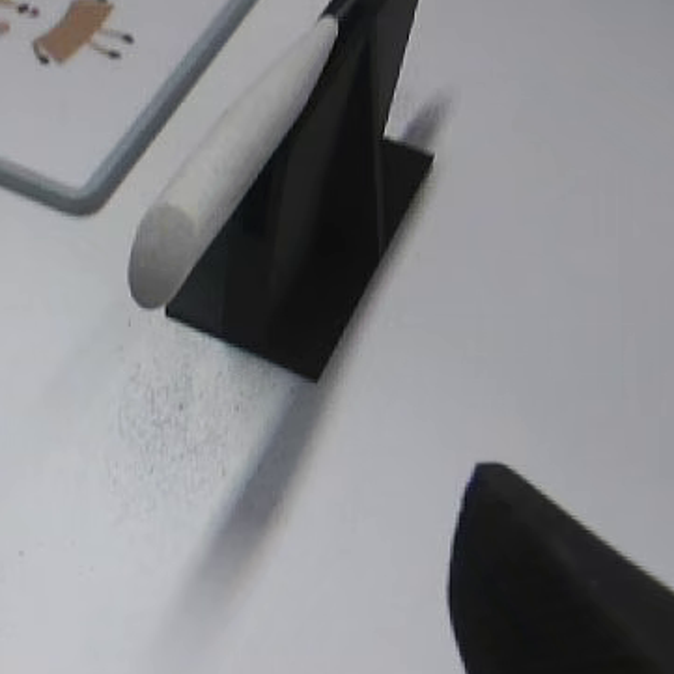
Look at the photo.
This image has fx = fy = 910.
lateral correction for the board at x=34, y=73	left 9 cm
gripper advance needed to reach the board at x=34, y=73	42 cm
